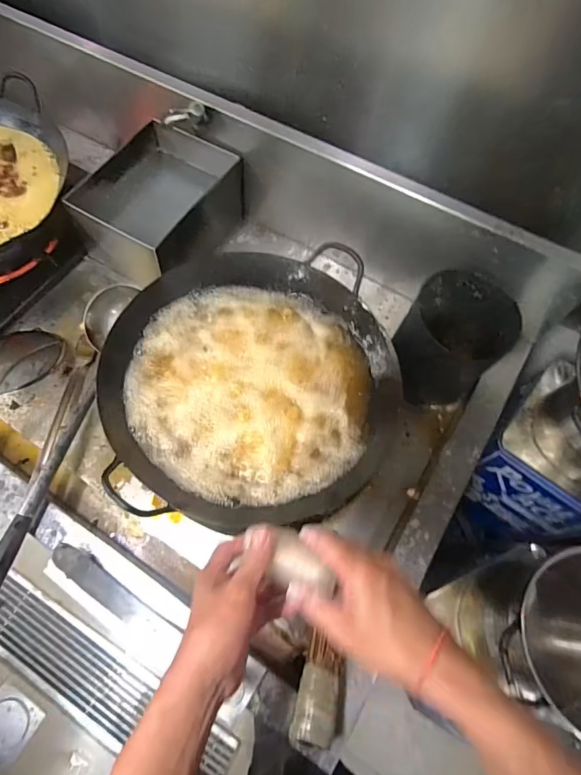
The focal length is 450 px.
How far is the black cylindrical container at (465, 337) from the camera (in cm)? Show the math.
Edge pixels: (453, 268), (453, 404)
Physical span ≈ 22.2 cm
Span in the image = 404 - 268 = 136 px
Depth = focal length × physical span / span in the image = 450 × 22.2 / 136 = 73.5 cm
